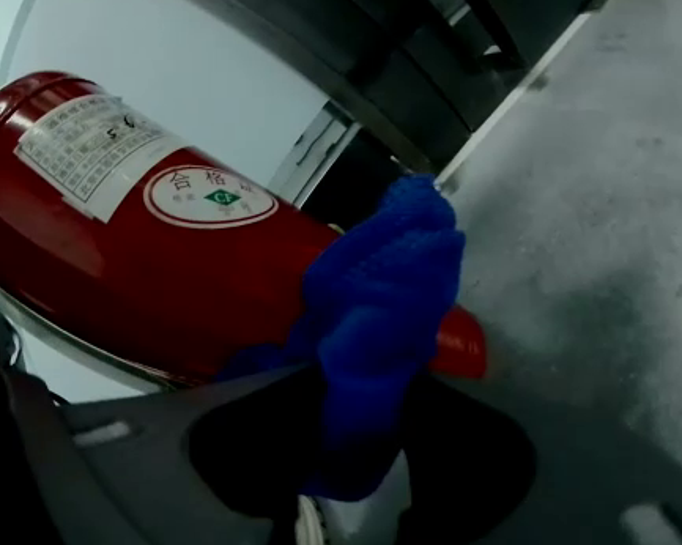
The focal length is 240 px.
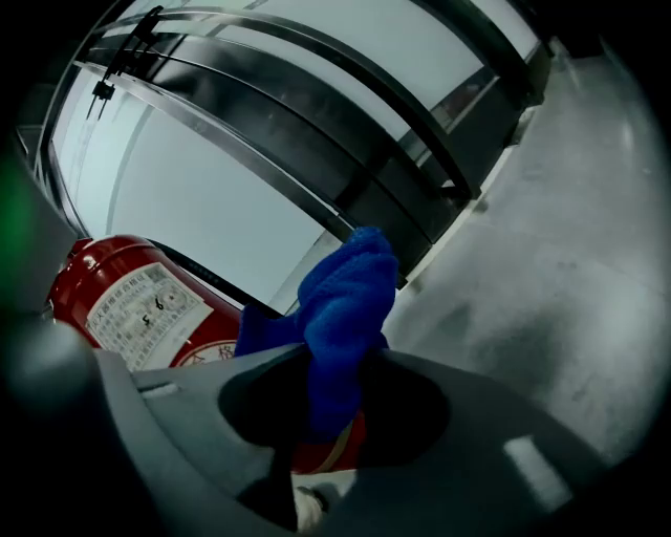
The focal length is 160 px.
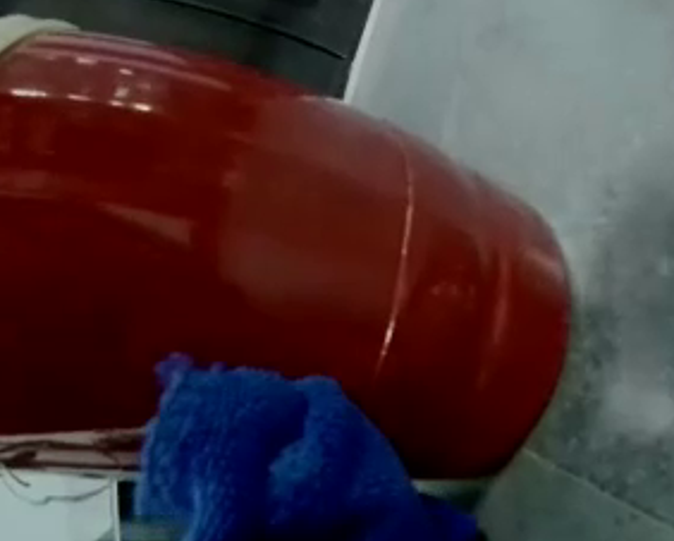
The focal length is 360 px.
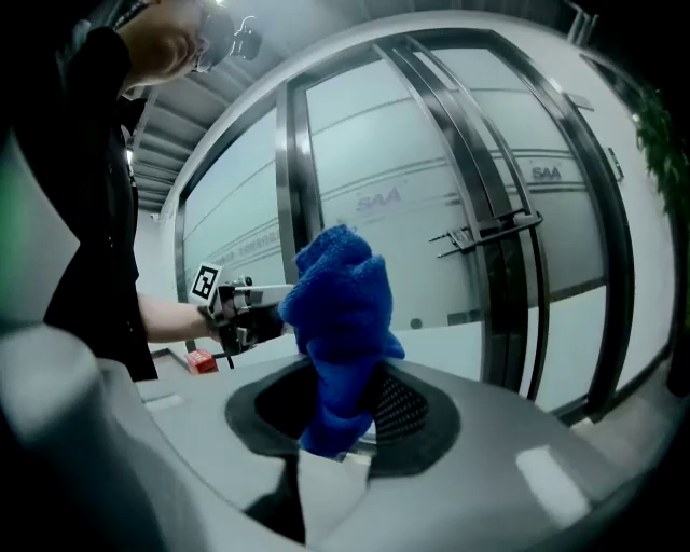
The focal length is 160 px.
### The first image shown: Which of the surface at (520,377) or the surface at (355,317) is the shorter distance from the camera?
surface at (355,317)

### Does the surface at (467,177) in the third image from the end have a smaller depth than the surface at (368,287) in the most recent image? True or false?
false

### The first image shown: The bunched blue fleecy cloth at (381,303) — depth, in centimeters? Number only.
8.6

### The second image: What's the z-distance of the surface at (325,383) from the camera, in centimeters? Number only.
8.0

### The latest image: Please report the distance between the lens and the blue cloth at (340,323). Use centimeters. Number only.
8.2

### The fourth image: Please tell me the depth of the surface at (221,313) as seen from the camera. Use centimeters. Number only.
20.9

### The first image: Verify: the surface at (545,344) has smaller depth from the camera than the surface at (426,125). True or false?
true

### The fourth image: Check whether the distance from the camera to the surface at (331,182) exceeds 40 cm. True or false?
true

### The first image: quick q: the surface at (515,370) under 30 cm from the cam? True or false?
true

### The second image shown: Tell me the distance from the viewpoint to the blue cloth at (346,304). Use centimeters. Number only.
8.4

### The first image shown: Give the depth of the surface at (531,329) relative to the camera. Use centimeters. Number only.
17.5

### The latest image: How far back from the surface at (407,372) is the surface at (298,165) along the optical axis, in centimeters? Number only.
69.2

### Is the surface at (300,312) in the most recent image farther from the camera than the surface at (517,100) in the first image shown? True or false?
false

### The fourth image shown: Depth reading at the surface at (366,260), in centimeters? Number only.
8.7

